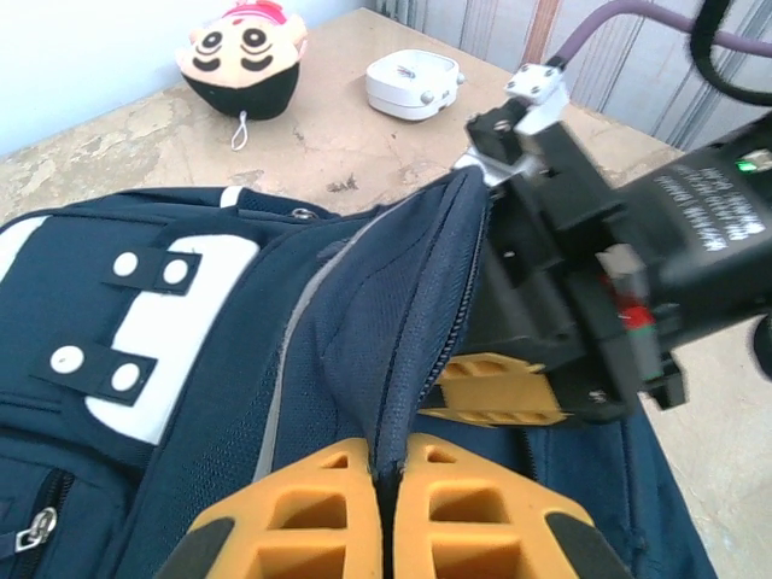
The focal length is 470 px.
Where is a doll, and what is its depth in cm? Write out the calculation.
Pixel: (241, 54)
Opposite edges: (203, 28), (295, 87)
Size in pixels = √((295 - 203)² + (87 - 28)²) = 109 px
Real size ≈ 10.7 cm
Distance from the camera = focal length × real size / size in pixels = 470 × 10.7 / 109 = 46.1 cm
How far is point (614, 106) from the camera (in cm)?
61.5
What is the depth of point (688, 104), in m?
0.555
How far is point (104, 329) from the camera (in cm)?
25.7
